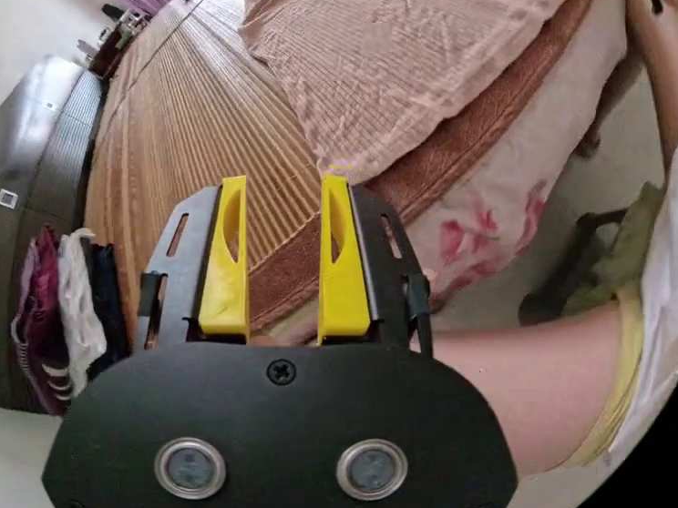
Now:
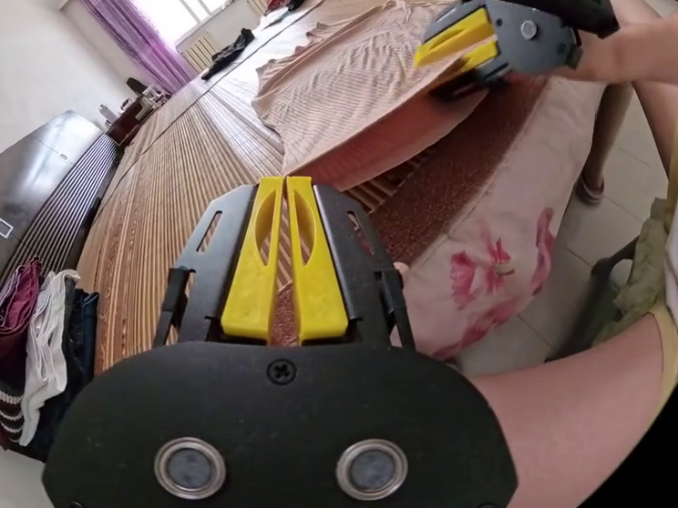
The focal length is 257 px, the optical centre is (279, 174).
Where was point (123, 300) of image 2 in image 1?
[138, 252]
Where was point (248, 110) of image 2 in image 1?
[235, 38]
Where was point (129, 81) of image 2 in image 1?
[105, 8]
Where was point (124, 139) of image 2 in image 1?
[107, 71]
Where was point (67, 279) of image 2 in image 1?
[82, 240]
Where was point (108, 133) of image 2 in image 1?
[90, 68]
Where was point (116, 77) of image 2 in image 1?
[89, 7]
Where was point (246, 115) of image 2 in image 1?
[234, 44]
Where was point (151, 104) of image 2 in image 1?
[130, 30]
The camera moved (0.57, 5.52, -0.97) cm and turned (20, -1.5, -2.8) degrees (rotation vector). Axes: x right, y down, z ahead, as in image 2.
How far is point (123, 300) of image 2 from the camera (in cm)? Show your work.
Match in image 1: (138, 252)
Lens distortion: too large to triangulate
Estimated depth: about 43.6 cm
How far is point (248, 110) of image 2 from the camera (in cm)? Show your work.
Match in image 1: (235, 38)
Lens distortion: too large to triangulate
Estimated depth: about 72.3 cm
